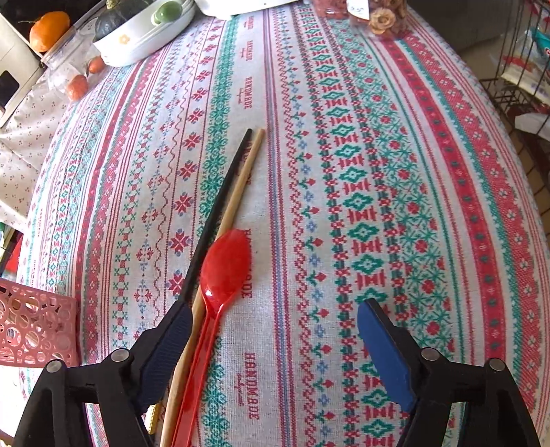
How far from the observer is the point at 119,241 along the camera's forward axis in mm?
181

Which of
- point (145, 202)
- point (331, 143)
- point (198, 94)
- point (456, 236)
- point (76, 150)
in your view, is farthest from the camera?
point (76, 150)

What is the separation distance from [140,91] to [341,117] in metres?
0.25

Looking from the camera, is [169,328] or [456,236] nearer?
[169,328]

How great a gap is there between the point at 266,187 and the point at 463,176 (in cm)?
12.7

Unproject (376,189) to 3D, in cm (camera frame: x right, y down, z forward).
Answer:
(5.8, -2.4, 13.9)

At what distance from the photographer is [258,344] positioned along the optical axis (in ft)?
0.42

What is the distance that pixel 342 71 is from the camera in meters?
0.18

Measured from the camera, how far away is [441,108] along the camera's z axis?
0.464 ft

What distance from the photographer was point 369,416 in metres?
0.10

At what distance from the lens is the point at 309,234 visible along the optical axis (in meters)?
0.14

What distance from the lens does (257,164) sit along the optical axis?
0.17m

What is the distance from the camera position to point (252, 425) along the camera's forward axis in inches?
4.48

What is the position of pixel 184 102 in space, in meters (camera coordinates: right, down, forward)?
(-0.089, -0.125, 0.212)

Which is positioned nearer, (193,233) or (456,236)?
(456,236)

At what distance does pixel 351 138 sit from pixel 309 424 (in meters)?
0.17

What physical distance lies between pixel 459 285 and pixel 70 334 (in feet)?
0.97
